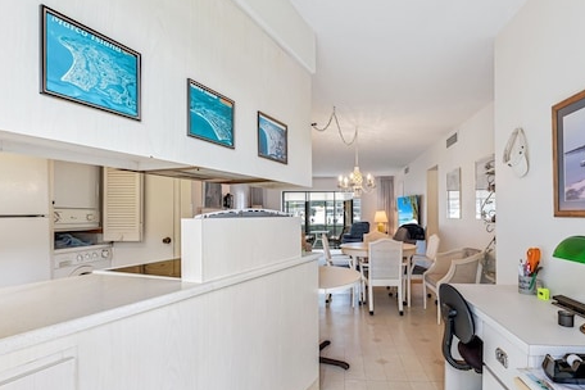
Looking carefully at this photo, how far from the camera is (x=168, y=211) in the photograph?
315 centimetres

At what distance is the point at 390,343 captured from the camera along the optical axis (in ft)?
9.92

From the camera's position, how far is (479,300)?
1.56 metres

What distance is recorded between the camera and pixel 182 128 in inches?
53.9

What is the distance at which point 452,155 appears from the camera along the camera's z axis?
4923mm

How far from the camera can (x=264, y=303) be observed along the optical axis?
66.7 inches

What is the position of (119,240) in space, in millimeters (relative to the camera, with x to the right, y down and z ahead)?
(-1495, 420, 3043)

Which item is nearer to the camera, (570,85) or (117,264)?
(570,85)

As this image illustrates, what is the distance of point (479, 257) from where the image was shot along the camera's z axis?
10.6 feet

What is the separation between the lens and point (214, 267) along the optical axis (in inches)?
55.9

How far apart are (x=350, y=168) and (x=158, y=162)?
7907 millimetres

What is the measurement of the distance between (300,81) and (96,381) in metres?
2.02

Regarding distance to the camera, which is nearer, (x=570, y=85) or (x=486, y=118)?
(x=570, y=85)

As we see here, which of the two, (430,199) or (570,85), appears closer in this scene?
(570,85)

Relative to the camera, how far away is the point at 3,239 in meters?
2.17

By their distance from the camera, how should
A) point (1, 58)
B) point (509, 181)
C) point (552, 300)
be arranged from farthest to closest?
point (509, 181) → point (552, 300) → point (1, 58)

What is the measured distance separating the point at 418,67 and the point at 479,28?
686mm

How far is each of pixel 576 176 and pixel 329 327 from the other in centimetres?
288

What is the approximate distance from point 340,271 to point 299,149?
1327 millimetres

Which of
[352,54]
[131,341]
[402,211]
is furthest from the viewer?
[402,211]

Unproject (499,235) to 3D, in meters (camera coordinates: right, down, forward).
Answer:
(1.55, 0.30, 2.17)

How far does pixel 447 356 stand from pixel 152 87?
1922 mm

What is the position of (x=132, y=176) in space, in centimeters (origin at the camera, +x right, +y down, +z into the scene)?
(-134, -14, 298)
